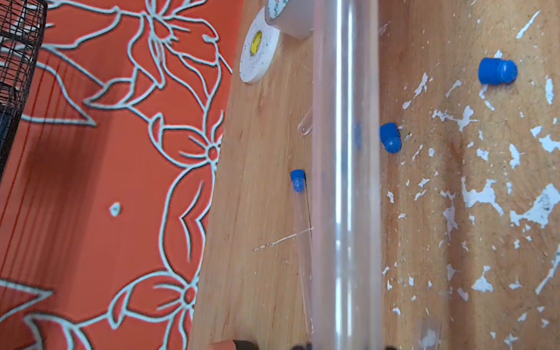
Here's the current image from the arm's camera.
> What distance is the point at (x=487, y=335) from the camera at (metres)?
Around 0.199 metres.
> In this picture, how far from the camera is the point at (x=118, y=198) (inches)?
The point at (x=118, y=198) sits about 25.8 inches away.
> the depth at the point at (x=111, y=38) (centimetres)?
About 68.4 centimetres from the camera.
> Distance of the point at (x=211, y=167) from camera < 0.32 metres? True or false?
False.
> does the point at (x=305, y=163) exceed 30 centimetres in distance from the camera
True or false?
True.
